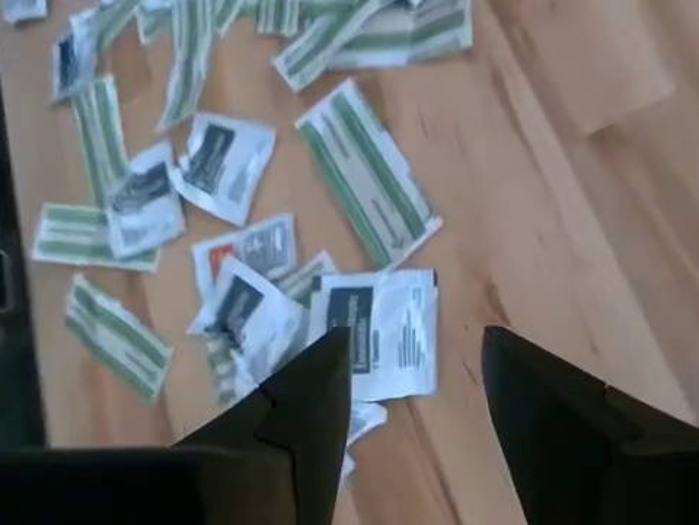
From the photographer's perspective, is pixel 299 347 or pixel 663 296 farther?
pixel 299 347

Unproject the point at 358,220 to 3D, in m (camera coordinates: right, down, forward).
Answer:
(0.005, -0.018, 0.210)

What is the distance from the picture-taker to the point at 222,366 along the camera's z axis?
0.741 ft

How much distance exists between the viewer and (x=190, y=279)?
0.813 ft

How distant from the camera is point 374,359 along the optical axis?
0.189 meters

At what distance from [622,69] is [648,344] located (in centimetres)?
10.2

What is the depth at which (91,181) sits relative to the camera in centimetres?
29.3

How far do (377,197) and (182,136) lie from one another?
0.410 ft

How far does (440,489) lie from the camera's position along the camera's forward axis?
0.180 m

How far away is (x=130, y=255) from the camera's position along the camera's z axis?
266 mm

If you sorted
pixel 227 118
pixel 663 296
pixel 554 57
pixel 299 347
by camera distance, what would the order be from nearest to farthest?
pixel 663 296 → pixel 554 57 → pixel 299 347 → pixel 227 118

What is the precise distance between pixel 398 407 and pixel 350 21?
0.178 meters

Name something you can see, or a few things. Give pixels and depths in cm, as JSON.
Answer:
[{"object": "table", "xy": [661, 219], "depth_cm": 15.8}, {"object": "white packet", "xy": [385, 334], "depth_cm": 19.1}]

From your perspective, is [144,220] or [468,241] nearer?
[468,241]

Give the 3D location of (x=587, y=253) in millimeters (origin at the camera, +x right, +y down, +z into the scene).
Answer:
(87, -3, 167)

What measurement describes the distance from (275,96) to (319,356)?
0.607ft

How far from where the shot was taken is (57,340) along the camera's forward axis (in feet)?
0.947

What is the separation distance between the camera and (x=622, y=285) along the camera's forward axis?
0.527 ft
